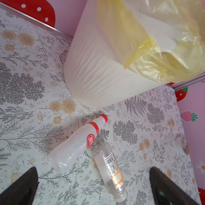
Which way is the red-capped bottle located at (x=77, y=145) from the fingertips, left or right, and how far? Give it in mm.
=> 39 to the left
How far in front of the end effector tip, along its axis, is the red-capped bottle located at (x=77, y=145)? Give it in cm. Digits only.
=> 14.9
